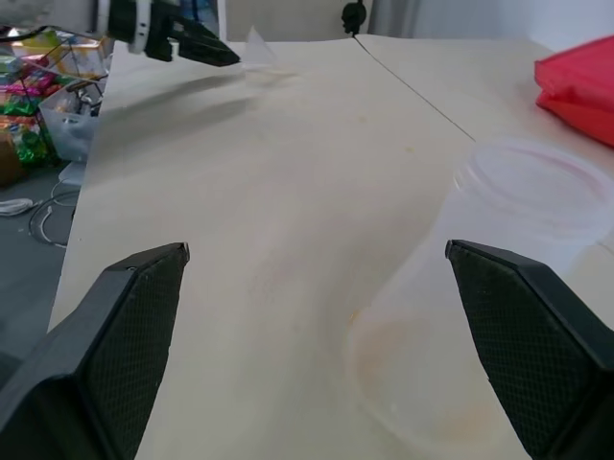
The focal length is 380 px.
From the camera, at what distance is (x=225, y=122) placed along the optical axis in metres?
0.415

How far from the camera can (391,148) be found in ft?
1.309

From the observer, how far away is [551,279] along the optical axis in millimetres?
71

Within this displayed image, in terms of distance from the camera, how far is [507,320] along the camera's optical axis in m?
0.075

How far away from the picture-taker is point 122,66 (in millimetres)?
505

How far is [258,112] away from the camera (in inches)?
17.25

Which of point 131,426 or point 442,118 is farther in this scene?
point 442,118

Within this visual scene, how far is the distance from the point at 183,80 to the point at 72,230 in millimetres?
281

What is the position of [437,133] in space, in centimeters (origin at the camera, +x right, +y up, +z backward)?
(16.0, 10.7, -43.3)

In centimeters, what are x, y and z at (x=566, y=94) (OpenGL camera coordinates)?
(32.9, 16.3, -45.9)

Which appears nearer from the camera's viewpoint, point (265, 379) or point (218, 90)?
point (265, 379)

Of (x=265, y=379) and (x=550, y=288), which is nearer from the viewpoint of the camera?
(x=550, y=288)

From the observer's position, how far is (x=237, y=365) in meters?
0.203

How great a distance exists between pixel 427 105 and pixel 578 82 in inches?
6.91

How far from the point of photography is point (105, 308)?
2.52 inches

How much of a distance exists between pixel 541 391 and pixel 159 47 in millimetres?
453

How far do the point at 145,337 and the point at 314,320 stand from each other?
16.3 centimetres
